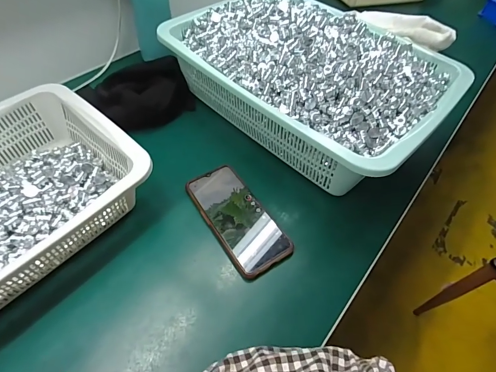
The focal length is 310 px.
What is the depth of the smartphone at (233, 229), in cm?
42.2
